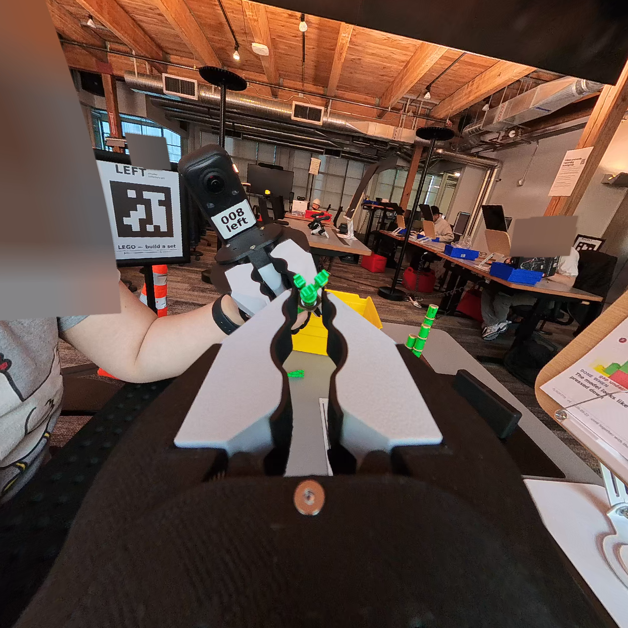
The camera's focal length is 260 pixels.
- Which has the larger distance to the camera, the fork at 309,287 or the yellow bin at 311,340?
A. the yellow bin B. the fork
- A
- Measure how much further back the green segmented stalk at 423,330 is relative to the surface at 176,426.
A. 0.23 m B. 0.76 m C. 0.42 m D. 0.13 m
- C
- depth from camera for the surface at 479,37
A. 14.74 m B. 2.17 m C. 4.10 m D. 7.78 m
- B
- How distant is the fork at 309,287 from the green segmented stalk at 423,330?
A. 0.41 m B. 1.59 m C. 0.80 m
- A
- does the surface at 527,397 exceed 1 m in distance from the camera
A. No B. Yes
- B
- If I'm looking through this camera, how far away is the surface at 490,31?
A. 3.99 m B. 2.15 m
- B
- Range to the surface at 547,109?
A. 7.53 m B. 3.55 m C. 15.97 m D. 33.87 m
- B
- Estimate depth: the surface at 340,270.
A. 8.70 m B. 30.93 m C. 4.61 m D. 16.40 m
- C
